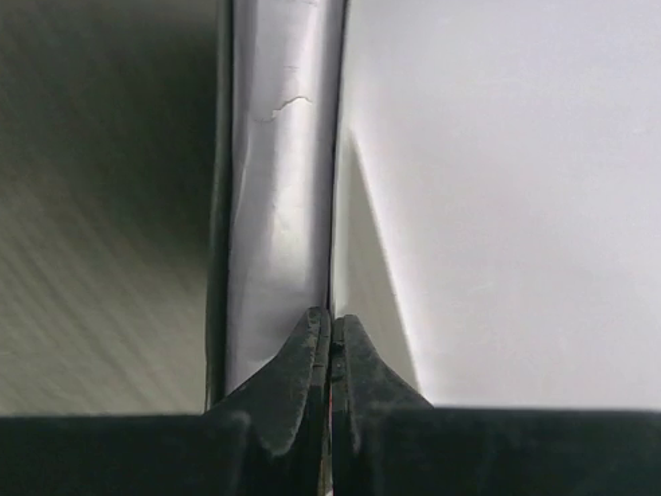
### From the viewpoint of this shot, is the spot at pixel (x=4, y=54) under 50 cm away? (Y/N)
Y

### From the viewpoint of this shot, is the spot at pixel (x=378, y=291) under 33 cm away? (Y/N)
N

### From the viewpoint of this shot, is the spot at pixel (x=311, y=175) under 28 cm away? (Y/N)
Y

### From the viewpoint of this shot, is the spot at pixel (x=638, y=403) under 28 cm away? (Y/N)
N

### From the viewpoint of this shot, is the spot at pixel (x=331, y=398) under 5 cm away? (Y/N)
N

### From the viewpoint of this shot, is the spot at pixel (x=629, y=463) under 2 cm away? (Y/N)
N

